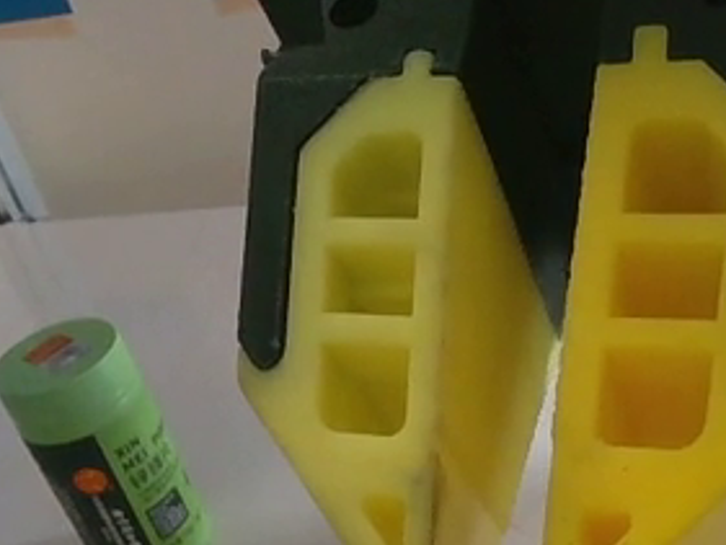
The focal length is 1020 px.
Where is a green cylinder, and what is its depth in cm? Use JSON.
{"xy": [71, 386], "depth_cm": 36.8}
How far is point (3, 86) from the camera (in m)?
0.802
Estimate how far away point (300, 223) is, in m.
0.114
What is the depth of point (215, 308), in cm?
61.2
